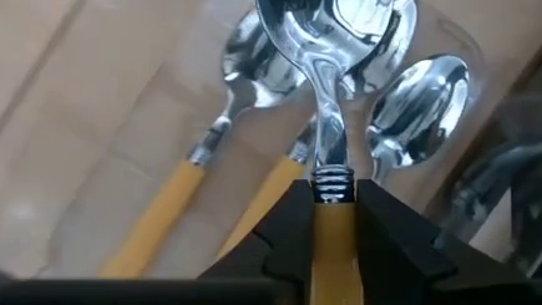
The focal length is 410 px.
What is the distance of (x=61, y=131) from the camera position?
0.216 m

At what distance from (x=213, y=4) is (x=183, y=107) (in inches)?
2.18

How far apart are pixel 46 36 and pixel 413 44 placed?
19.0 cm

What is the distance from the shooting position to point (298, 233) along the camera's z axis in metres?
0.074

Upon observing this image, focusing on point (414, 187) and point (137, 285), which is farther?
point (414, 187)

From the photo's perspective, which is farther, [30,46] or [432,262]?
[30,46]

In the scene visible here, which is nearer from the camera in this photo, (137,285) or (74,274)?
(137,285)

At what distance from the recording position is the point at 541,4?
0.672 feet

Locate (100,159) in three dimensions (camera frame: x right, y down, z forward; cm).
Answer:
(-9.0, 0.4, 21.9)

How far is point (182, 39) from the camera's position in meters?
0.207

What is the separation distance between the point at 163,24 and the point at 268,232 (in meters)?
0.163

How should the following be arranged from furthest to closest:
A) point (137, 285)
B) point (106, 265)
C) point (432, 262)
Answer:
point (106, 265) > point (432, 262) > point (137, 285)

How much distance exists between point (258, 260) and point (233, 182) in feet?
0.480

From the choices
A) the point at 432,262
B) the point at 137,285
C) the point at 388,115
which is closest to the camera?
the point at 137,285

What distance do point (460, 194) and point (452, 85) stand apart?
0.057 m

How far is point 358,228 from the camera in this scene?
0.308ft

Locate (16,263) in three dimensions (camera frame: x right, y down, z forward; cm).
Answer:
(-13.8, 6.0, 22.9)

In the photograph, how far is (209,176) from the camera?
0.688 feet

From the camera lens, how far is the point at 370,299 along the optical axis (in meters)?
0.087

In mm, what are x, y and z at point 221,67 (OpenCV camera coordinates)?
(-26, -44, 207)

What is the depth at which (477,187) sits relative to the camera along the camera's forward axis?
202 mm

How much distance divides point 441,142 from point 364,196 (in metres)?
0.126

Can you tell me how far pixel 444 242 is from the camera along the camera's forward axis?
6.9cm
